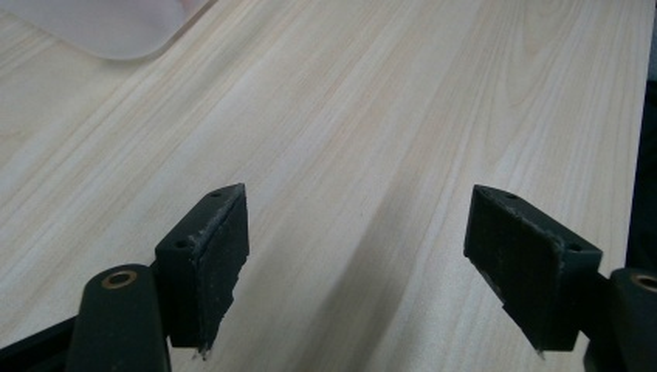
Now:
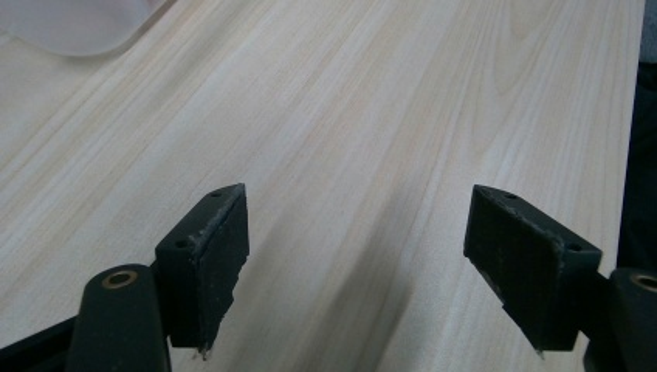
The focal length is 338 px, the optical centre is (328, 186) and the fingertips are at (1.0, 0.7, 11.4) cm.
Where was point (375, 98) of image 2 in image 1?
[393, 106]
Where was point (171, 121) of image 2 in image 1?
[201, 123]
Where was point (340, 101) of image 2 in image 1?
[360, 108]
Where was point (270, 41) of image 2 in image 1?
[294, 50]
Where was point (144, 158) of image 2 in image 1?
[176, 157]
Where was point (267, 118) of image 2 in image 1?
[291, 122]
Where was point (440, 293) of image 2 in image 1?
[453, 294]
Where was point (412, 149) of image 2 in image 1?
[428, 156]
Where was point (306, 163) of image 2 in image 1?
[327, 166]
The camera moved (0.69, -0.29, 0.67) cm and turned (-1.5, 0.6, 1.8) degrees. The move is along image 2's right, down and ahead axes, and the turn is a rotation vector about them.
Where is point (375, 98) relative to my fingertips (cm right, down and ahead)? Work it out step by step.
In image 1: (393, 106)
Lens distortion: small
Without the rotation = (393, 106) rotated by (1.5, -0.6, -1.8) degrees = (387, 95)
Disparity in x = 387 − 375 = 12 px
Pixels from centre = 387 − 328 = 59 px
Depth = (focal length × move right − pixels from centre × move ahead) / disparity = (338 × 0.69 − 59 × 0.67) / 12 = (233.22 − 39.53) / 12 = 193.69 / 12 = 16.1 cm
Right of the camera = (x − centre x) × depth / focal length = (375 − 328) × 16.1 / 338 = 2.2 cm
Down from the camera = (y − centre y) × depth / focal length = (98 − 186) × 16.1 / 338 = -4.2 cm
From the fingertips = (right, down, depth) − fingertips = (2.2, -4.2, 16.1) − (1.0, 0.7, 11.4) = (1.2, -4.9, 4.7) cm
Would closing now pinch that exact spot? no
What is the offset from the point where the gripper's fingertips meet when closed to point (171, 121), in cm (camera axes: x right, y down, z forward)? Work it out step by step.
In image 1: (201, 123)
Lens distortion: small
Without the rotation = (201, 123) rotated by (1.5, -0.6, -1.8) degrees = (194, 118)
Disparity in x = 194 − 171 = 23 px
Pixels from centre = 194 − 328 = -134 px
Depth = (focal length × move right − pixels from centre × move ahead) / disparity = (338 × 0.69 − (-134) × 0.67) / 23 = (233.22 − (-89.78)) / 23 = 323 / 23 = 14.0 cm
Right of the camera = (x − centre x) × depth / focal length = (171 − 328) × 14.0 / 338 = -6.5 cm
Down from the camera = (y − centre y) × depth / focal length = (121 − 186) × 14.0 / 338 = -2.7 cm
From the fingertips = (right, down, depth) − fingertips = (-6.5, -2.7, 14.0) − (1.0, 0.7, 11.4) = (-7.5, -3.4, 2.6) cm
Would closing now pinch that exact spot? no
